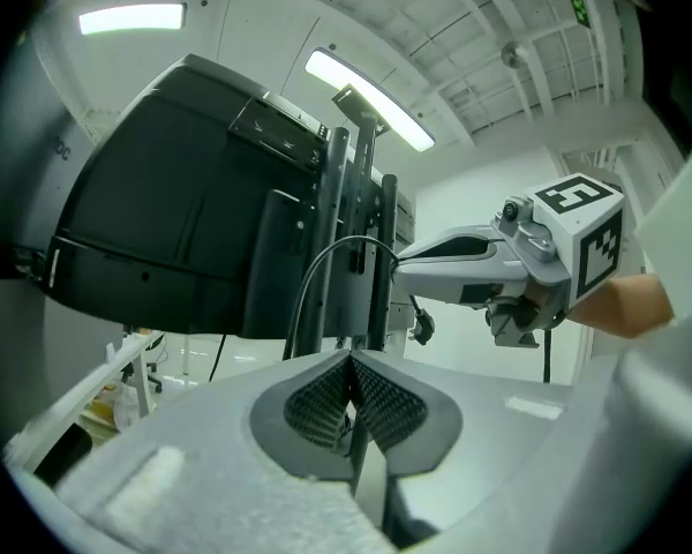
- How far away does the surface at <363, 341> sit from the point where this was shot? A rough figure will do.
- 48cm
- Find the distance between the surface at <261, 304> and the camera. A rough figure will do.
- 31cm
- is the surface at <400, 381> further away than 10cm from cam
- no
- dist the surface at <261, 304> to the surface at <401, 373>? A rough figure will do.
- 30cm
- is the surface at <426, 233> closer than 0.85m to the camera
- no
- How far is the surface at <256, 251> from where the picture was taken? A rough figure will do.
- 31cm
